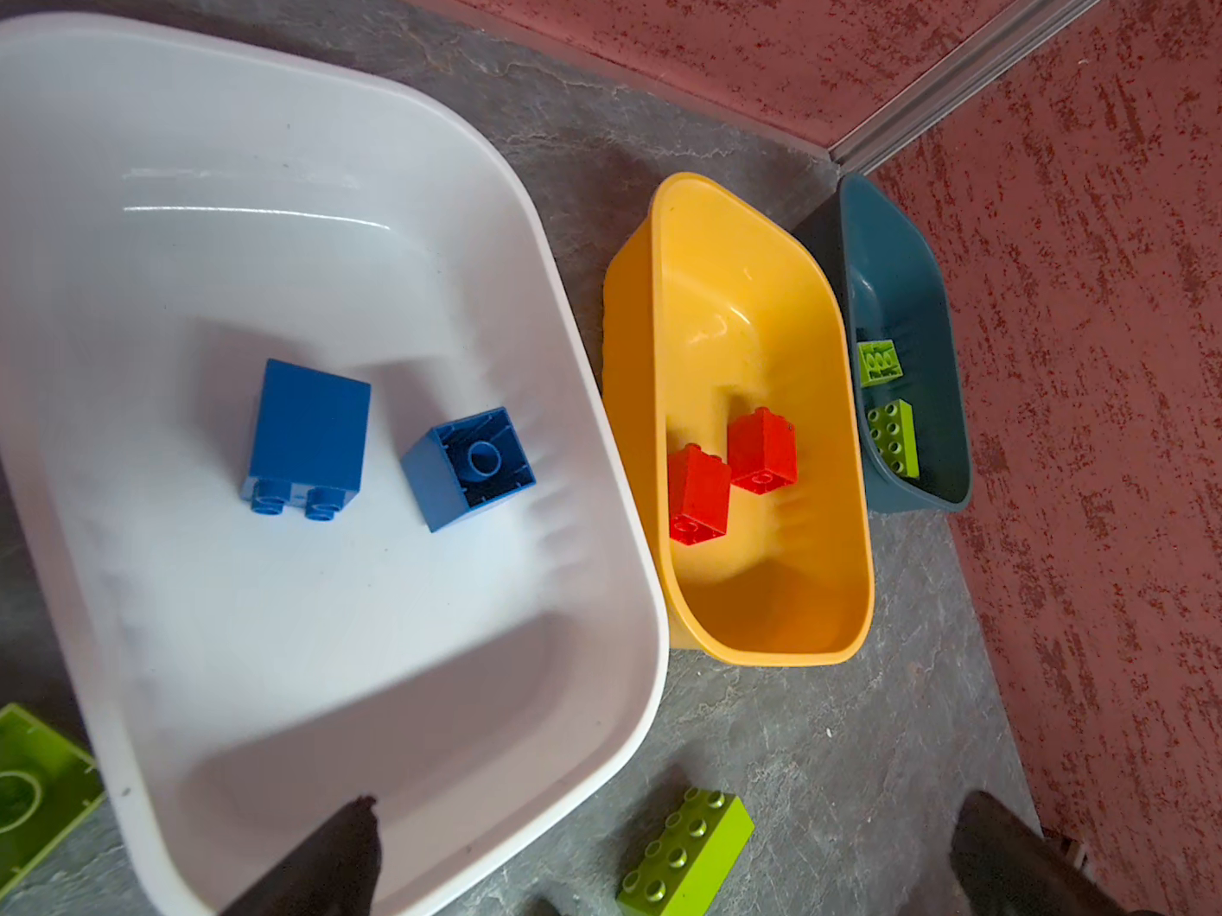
With respect to the green brick located at (671, 890), what is the relative position of the red lego located at (757, 436) along the camera's left/right, up/down and forward/back axes? I need it in centimetres. Count right and up and forward as positive.
(+5.4, +19.4, +11.1)
In the picture, would the red lego located at (757, 436) be moved right or left to get to the blue lego located at (314, 407)?
left
Does the red lego located at (757, 436) measure more than 8 centimeters in width? Answer yes or no.
No
versus the blue lego located at (314, 407), is the red lego located at (757, 436) farther or closer in camera depth?
farther
With the green brick located at (671, 890) as the fixed target, is the blue lego located at (314, 407) moved down or up in the image?
down
